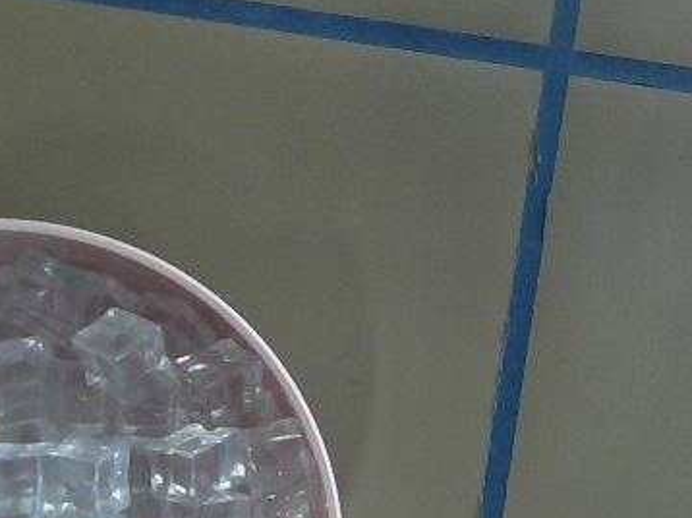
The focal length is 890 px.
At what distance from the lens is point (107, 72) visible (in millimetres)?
373

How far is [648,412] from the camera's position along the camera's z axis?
1.141ft

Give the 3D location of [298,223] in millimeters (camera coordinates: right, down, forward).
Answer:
(-19, -14, 363)

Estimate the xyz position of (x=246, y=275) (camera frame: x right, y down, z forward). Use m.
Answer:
(-0.039, 0.007, 0.364)

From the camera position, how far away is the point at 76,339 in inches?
11.67

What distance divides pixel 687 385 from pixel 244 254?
186 millimetres

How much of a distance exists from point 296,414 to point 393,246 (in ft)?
0.364

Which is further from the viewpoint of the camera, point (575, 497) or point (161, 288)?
point (575, 497)

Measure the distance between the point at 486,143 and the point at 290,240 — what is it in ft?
0.286

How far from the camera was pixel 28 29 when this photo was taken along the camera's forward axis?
1.234 ft

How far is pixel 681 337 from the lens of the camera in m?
0.348

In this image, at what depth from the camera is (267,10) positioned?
367 millimetres

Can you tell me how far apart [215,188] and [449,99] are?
10.0 centimetres

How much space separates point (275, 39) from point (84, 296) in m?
0.130

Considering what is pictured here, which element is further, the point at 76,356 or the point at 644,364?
the point at 644,364

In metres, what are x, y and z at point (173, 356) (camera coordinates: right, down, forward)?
(-0.057, 0.033, 0.306)

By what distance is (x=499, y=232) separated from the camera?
0.356m

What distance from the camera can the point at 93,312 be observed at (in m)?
0.309

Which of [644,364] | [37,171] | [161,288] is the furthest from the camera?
[37,171]

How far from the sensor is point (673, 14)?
353mm

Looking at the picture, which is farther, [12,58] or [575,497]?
[12,58]

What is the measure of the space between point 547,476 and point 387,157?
0.144 metres

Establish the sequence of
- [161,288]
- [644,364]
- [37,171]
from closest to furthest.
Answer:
[161,288], [644,364], [37,171]
